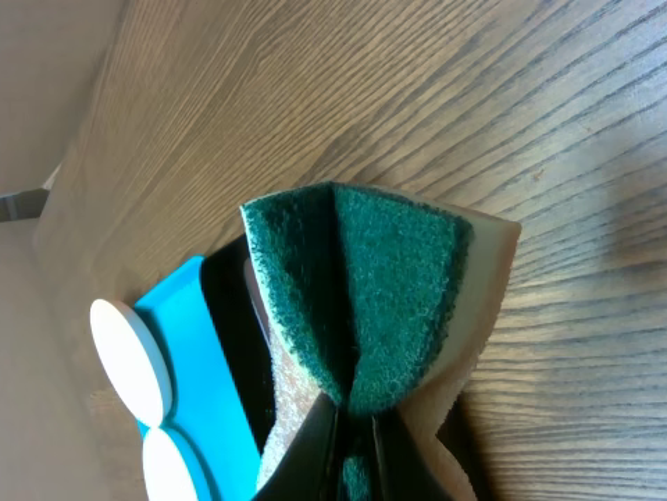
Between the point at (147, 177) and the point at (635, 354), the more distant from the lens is the point at (147, 177).
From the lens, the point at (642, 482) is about 8 inches away.
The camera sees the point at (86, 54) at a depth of 21 inches.
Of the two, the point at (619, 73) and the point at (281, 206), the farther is the point at (619, 73).
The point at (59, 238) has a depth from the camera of 33 inches.
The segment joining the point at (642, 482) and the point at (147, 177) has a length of 20 inches.
